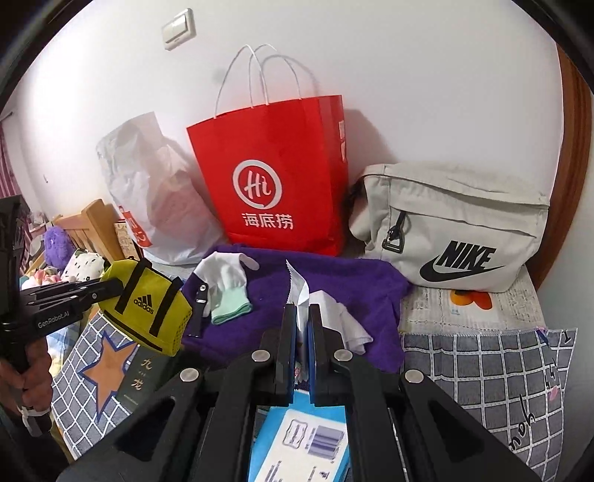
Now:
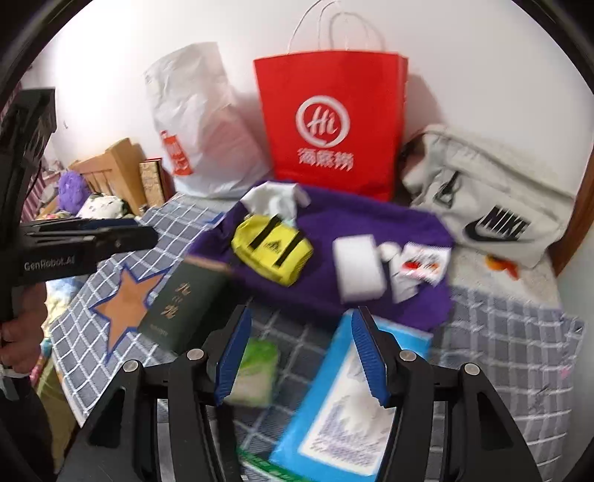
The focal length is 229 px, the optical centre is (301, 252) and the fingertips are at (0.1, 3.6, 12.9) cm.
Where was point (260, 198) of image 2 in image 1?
[211, 267]
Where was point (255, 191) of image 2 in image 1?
[205, 262]
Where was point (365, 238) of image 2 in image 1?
[316, 296]
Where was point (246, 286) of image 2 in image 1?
[202, 357]
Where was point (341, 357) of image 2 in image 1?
[277, 426]
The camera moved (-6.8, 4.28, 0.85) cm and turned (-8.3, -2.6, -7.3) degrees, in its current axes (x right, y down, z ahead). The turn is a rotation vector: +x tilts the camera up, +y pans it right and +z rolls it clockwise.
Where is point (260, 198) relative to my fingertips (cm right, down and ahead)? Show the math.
Match in image 1: (211, 267)
Lens distortion: too large to triangulate
Estimated depth ~ 35.8 cm
Right of the camera ~ -6.6 cm
Down from the camera ~ -8.7 cm
Offset = (right, down, depth) - fingertips = (-6.6, -8.7, 35.8) - (0.1, 3.6, 12.9) = (-6.7, -12.3, 22.9) cm
Is that point where the fingertips would close? no
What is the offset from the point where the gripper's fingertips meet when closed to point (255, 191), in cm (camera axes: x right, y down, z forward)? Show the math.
Match in image 1: (205, 262)
Lens distortion: too large to triangulate
Estimated depth ~ 35.1 cm
Right of the camera ~ -7.4 cm
Down from the camera ~ -9.8 cm
Offset = (right, down, depth) - fingertips = (-7.4, -9.8, 35.1) - (0.1, 3.6, 12.9) = (-7.5, -13.4, 22.2) cm
Is that point where the fingertips would close? no
